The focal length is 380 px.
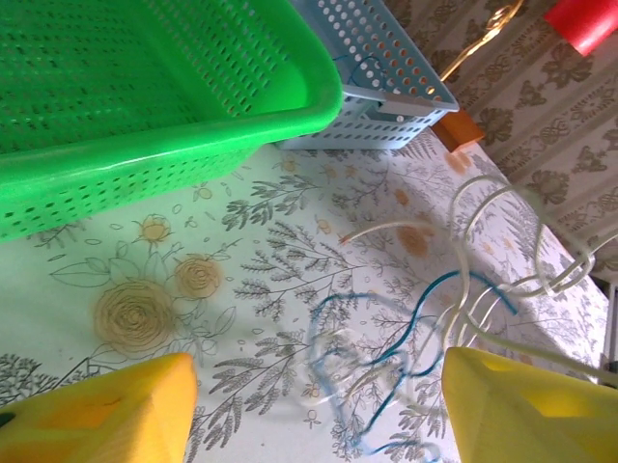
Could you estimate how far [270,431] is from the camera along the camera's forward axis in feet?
0.66

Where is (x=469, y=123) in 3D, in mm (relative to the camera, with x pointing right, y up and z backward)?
(252, 173, -598)

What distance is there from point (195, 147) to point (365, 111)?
206mm

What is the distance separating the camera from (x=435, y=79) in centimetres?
41.4

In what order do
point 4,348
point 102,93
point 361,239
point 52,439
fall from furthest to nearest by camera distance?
point 361,239 → point 102,93 → point 4,348 → point 52,439

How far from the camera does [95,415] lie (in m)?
0.07

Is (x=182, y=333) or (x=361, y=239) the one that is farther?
(x=361, y=239)

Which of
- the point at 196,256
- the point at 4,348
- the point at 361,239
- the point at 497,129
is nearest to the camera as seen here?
the point at 4,348

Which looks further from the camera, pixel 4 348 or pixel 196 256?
pixel 196 256

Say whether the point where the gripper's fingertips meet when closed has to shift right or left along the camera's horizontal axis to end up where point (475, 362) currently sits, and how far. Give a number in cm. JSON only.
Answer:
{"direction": "right", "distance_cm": 3.4}

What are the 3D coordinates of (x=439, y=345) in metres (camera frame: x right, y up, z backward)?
(0.106, -0.094, -0.311)

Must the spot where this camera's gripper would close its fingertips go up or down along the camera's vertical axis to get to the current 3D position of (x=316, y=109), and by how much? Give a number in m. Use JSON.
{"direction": "up", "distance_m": 0.104}

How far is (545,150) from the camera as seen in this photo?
24.66 inches

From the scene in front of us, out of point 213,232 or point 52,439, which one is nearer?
point 52,439

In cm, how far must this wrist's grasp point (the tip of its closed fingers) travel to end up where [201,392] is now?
12.4

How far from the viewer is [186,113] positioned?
0.28 meters

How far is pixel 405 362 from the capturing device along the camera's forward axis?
0.28m

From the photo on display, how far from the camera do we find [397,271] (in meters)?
0.33

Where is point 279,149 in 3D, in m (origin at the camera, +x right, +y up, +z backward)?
(-0.029, 0.073, -0.331)

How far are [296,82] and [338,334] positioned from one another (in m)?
0.17

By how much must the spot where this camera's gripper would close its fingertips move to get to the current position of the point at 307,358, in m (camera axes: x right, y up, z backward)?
(-0.005, -0.045, -0.142)

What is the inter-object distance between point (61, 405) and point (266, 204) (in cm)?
22.5

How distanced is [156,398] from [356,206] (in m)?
0.29

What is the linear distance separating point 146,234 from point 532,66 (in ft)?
2.14

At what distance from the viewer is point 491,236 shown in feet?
1.54

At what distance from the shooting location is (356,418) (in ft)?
0.76

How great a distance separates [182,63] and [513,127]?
0.57 meters
